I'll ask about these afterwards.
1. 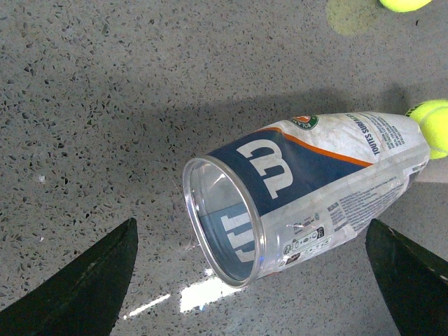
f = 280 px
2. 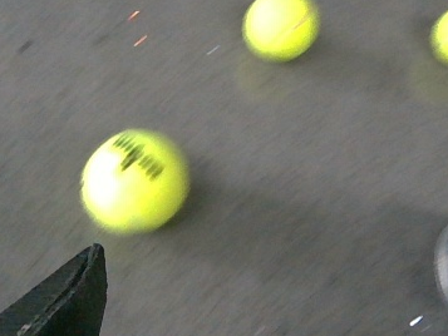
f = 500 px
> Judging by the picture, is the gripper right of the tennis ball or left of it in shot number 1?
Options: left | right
left
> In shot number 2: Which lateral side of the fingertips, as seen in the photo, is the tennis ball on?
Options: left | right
left
